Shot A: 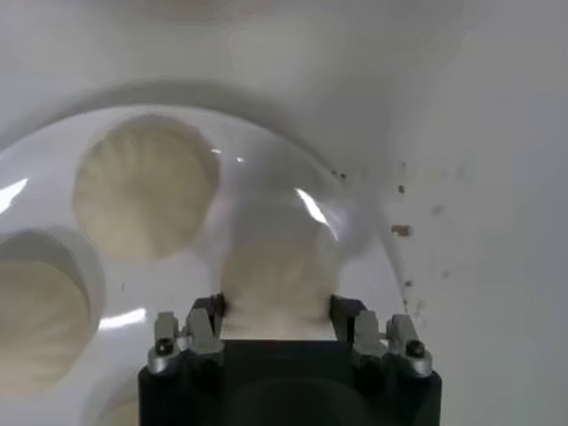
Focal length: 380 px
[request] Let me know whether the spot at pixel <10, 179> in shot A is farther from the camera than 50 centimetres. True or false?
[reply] false
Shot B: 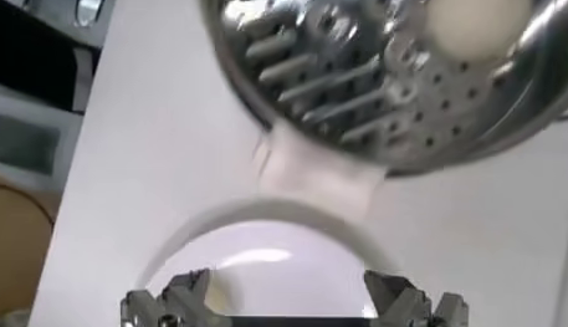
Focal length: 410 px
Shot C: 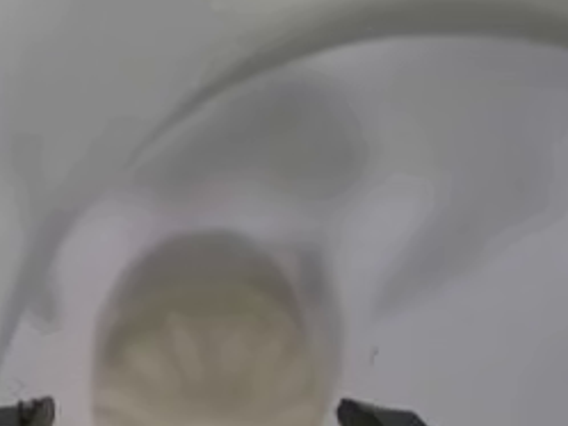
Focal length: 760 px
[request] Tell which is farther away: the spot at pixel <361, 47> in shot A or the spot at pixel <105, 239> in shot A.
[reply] the spot at pixel <361, 47> in shot A
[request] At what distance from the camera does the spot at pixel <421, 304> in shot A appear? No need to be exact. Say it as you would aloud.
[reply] twenty-nine centimetres
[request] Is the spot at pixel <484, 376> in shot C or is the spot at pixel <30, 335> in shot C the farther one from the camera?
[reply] the spot at pixel <484, 376> in shot C
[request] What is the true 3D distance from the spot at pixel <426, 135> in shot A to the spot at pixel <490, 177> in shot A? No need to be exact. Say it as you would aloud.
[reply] six centimetres
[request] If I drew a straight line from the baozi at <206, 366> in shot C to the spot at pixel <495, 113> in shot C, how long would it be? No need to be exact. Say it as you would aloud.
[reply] thirteen centimetres
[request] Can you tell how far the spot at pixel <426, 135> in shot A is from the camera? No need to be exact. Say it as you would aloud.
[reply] twenty-nine centimetres
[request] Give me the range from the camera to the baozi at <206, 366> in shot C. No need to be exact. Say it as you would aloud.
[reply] twenty-five centimetres
